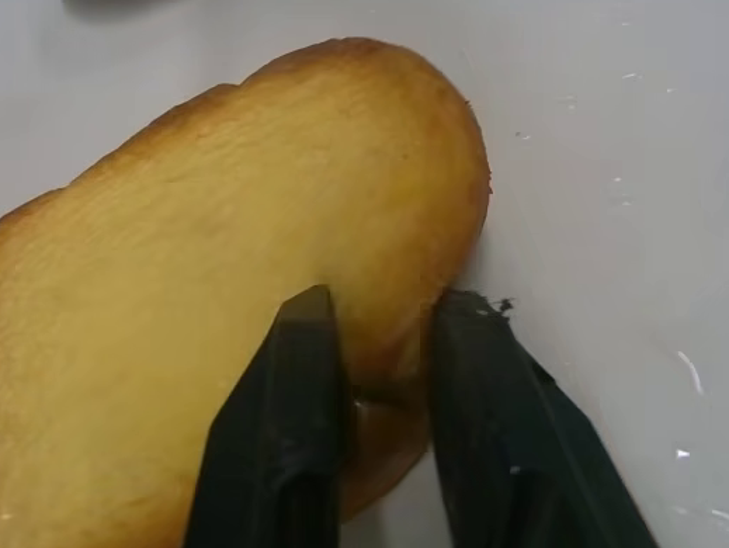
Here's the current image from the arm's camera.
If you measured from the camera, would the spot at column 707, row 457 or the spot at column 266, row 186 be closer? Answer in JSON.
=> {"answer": "spot at column 707, row 457"}
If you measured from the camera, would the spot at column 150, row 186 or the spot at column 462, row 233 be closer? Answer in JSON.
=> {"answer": "spot at column 462, row 233"}
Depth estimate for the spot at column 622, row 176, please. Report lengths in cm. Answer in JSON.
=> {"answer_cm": 11.2}
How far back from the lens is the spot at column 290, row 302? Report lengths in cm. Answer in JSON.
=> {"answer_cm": 9.3}
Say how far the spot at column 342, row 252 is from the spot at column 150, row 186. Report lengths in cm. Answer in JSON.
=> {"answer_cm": 5.8}
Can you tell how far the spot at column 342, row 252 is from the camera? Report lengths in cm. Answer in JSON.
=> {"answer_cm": 9.8}
